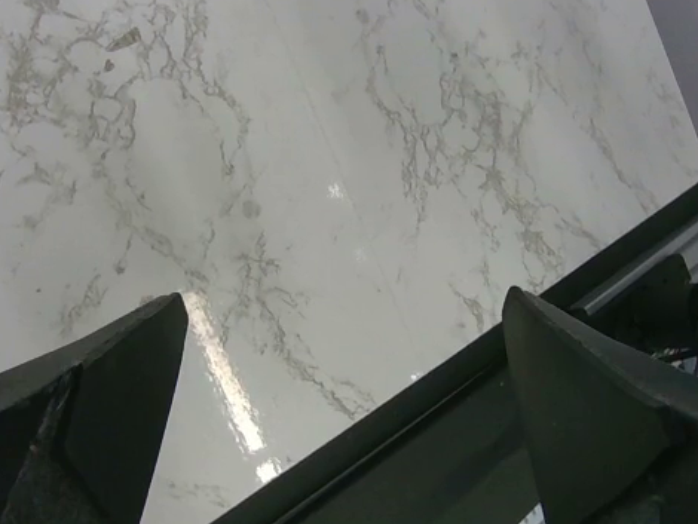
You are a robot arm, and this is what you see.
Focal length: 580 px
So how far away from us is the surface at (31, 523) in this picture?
I'd say 8.0 cm.
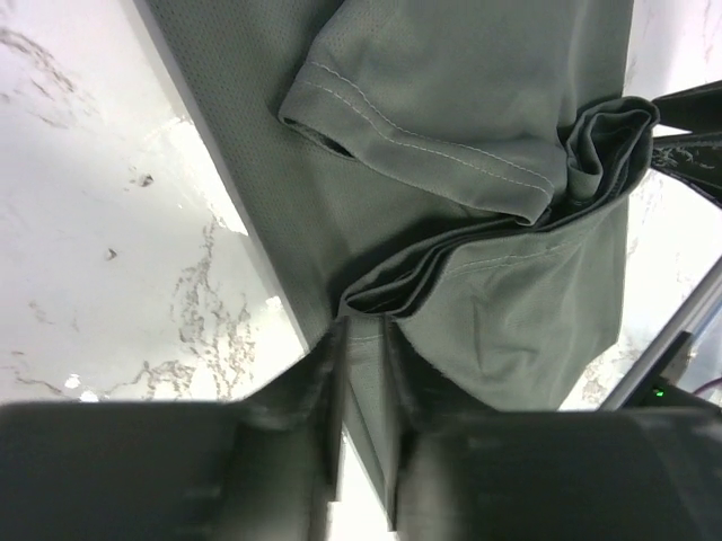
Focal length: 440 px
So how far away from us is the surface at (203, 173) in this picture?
I'd say 13.0 cm.
